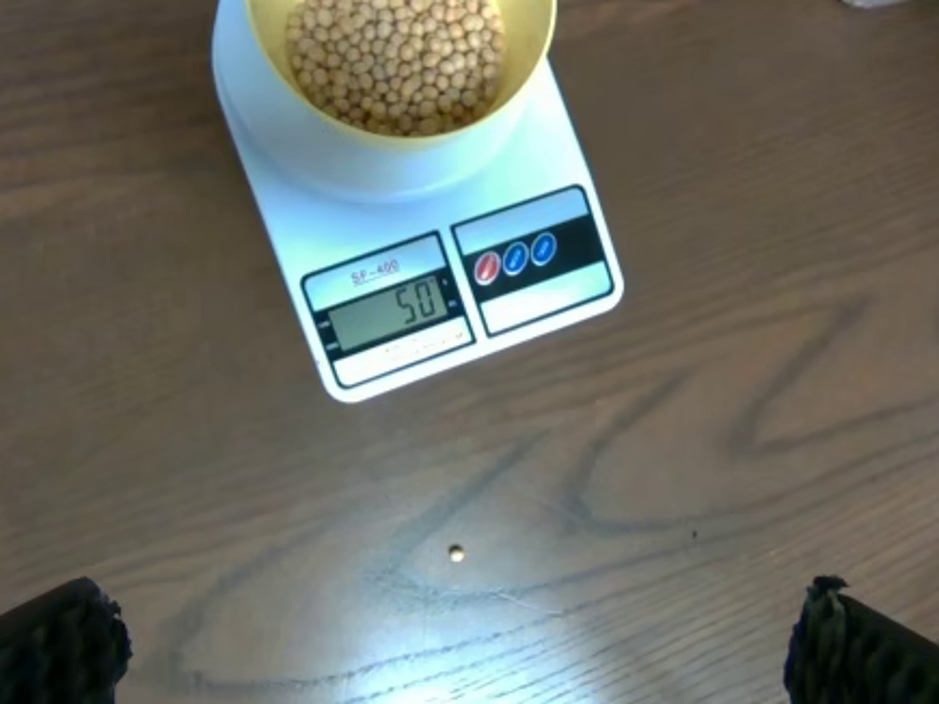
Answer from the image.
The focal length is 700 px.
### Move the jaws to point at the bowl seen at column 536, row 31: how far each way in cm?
Move 3.0 centimeters right and 7.7 centimeters up to align with the bowl seen at column 536, row 31.

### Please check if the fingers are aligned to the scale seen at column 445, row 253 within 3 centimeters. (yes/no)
Yes

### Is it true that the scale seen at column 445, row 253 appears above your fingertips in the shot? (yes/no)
Yes.

